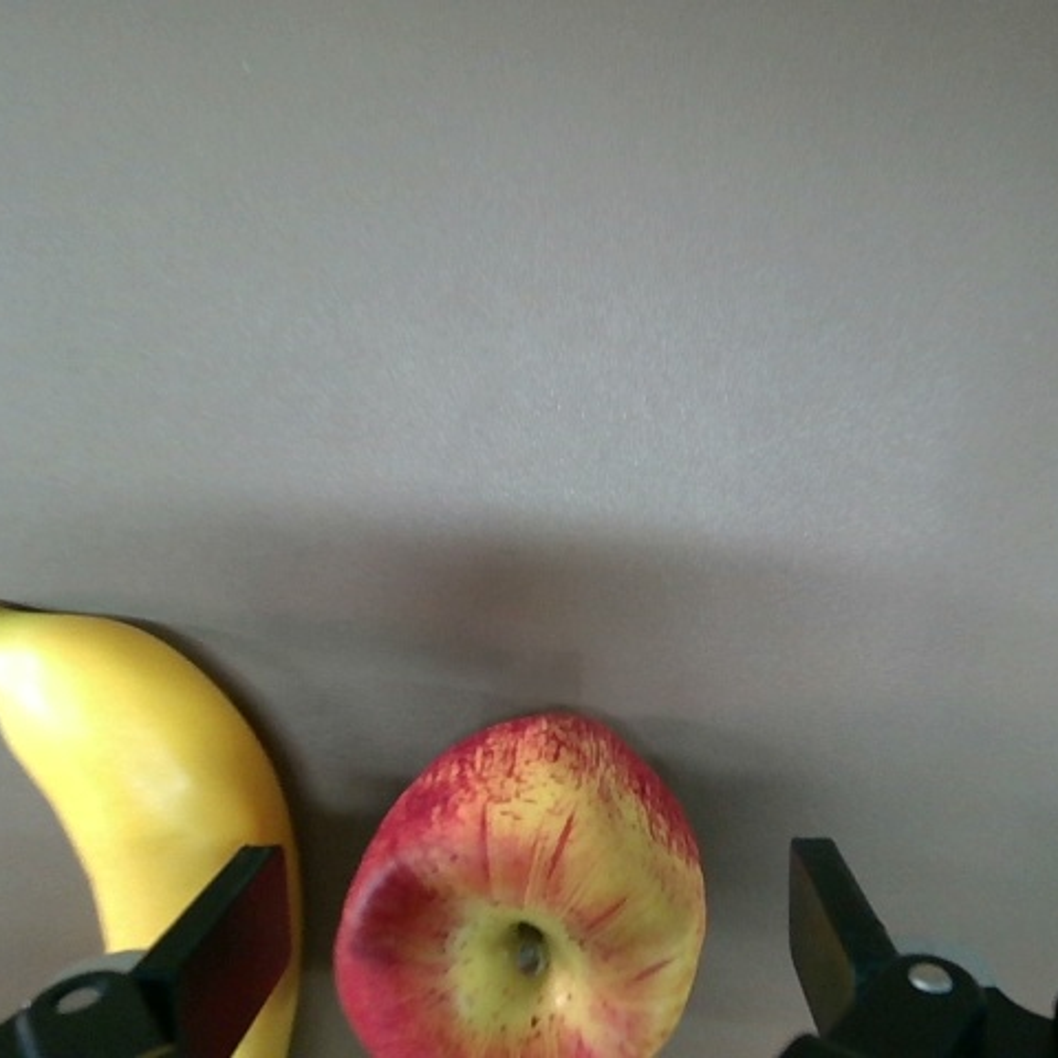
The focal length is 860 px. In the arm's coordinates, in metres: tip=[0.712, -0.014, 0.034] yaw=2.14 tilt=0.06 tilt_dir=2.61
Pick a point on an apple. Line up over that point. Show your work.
Apple: pixel (525, 915)
Where the gripper would land: (543, 861)
Offset right in the picture ≈ -0.003 m
Offset up in the picture ≈ -0.005 m
Picture right, in the arm's axes = (cos(yaw), sin(yaw)) = (cos(2.14), sin(2.14)) = (-0.539, 0.842)
Picture up, in the arm's axes = (-sin(yaw), cos(yaw)) = (-0.842, -0.539)
Move = offset right · picture right + offset up · picture up = -0.003 · (-0.539, 0.842) + (-0.005) · (-0.842, -0.539) = (0.006, 0.000) m
Goal = tip + move = (0.712, -0.014) + (0.006, 0.000) = (0.718, -0.014) m
Length of the move = √(0.006² + 0.000²) = 0.006 m
Lined up before moving (within 0.02 m)? 0.006 < 0.02, so yes
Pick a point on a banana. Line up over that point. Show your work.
Banana: pixel (128, 772)
Where the gripper would land: (543, 861)
Offset right in the picture ≈ -0.084 m
Offset up in the picture ≈ 0.016 m
Picture right, in the arm's axes = (cos(yaw), sin(yaw)) = (cos(2.14), sin(2.14)) = (-0.539, 0.842)
Picture up, in the arm's axes = (-sin(yaw), cos(yaw)) = (-0.842, -0.539)
Move = offset right · picture right + offset up · picture up = -0.084 · (-0.539, 0.842) + 0.016 · (-0.842, -0.539) = (0.032, -0.079) m
Goal = tip + move = (0.712, -0.014) + (0.032, -0.079) = (0.744, -0.093) m
Length of the move = √(0.032² + (-0.079)²) = 0.085 m
Lined up before moving (within 0.02 m)? 0.085 ≥ 0.02, so no
